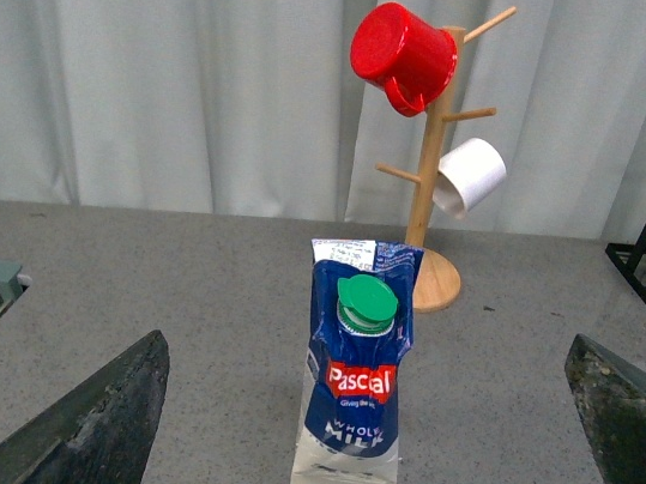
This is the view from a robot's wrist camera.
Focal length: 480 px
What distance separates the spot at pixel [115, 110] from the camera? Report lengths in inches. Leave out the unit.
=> 25
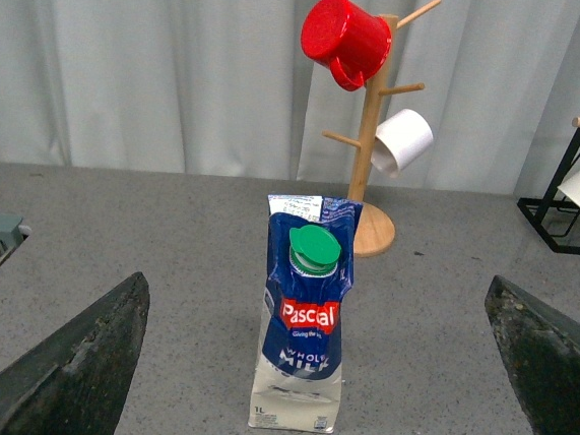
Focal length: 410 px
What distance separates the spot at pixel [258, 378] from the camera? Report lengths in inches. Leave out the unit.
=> 12
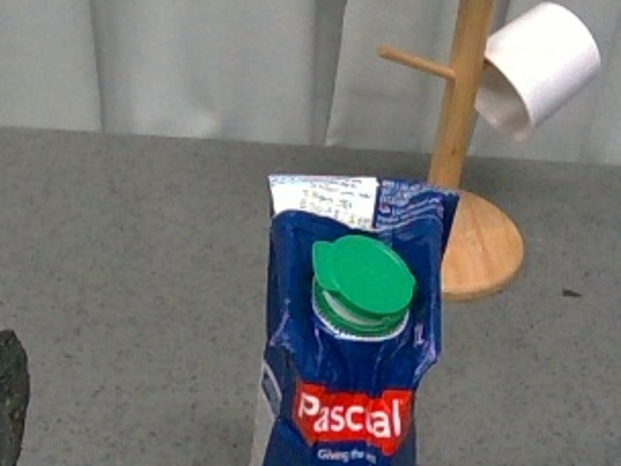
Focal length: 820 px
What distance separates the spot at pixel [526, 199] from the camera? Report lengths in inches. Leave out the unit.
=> 26
